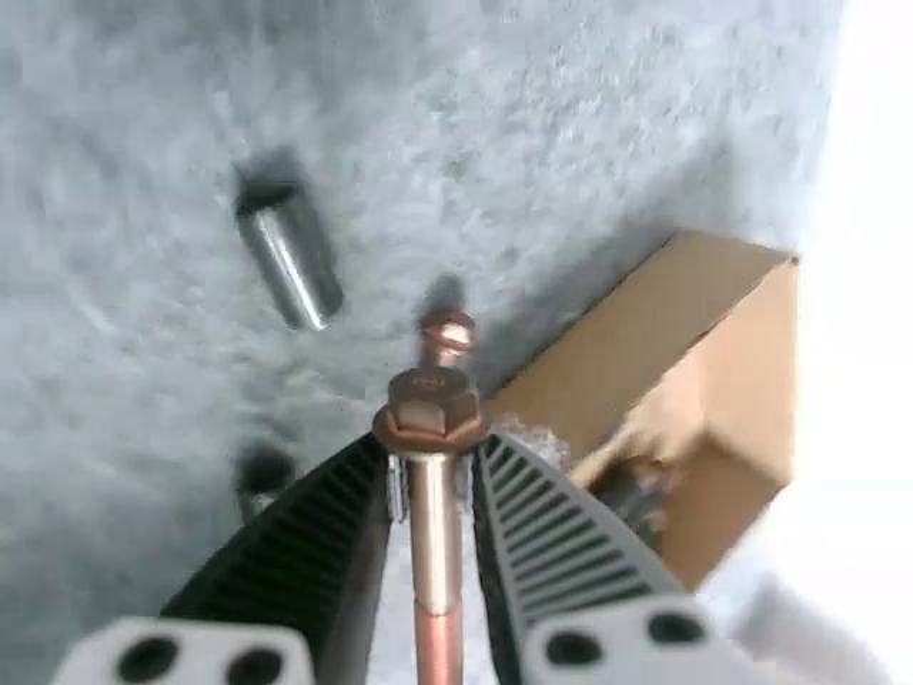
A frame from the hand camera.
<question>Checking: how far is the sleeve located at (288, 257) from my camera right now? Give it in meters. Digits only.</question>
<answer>0.163</answer>
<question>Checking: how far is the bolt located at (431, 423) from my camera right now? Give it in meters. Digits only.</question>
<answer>0.107</answer>
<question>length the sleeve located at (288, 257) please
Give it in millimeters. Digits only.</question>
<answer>46</answer>
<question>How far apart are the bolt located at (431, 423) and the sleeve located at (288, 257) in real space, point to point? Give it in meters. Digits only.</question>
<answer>0.076</answer>
